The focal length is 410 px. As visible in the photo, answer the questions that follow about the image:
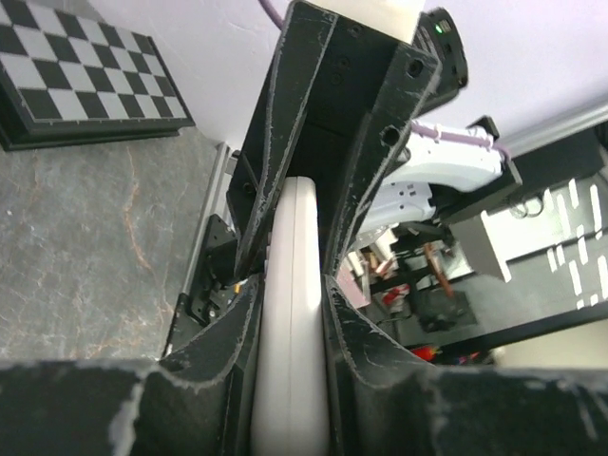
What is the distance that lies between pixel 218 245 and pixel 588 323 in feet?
13.454

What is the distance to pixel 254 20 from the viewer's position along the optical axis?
0.671m

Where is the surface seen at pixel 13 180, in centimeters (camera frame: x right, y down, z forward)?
(-28.4, -4.6, 39.5)

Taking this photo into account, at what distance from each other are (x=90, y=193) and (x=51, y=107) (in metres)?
0.101

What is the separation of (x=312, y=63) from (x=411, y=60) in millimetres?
45

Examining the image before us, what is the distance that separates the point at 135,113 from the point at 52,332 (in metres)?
0.303

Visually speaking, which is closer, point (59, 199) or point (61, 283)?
point (61, 283)

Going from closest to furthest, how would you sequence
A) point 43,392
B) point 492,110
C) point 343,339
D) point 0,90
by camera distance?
point 43,392 < point 343,339 < point 0,90 < point 492,110

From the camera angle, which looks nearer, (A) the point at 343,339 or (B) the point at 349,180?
(A) the point at 343,339

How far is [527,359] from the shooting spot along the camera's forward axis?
372.0cm

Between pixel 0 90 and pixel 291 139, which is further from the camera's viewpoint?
pixel 0 90

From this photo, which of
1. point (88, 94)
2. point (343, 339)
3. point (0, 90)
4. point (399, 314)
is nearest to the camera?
point (343, 339)

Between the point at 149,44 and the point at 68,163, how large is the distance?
0.940 feet

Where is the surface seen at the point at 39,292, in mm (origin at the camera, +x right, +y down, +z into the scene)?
(-246, 60, 375)

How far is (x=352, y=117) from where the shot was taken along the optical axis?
20.4 centimetres

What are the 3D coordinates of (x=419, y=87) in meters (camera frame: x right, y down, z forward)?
(0.052, -0.063, 0.184)

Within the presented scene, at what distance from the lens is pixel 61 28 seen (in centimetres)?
47.9

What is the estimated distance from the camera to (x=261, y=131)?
0.675ft

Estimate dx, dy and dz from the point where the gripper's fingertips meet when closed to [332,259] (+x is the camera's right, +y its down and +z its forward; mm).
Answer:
(15, -7, 11)

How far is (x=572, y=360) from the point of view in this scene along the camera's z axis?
3.599 m

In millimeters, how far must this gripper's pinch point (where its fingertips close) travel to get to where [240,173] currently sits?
88

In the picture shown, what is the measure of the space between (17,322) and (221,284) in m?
0.288

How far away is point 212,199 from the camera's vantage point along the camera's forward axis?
2.318 ft

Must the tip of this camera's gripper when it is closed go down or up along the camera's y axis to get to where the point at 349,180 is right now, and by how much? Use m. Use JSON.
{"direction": "up", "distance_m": 0.039}

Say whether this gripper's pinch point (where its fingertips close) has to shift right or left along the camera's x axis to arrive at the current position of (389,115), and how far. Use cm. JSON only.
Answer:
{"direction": "right", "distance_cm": 4.2}

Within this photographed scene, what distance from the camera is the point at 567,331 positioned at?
3.688 metres

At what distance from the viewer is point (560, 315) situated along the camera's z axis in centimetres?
370.1
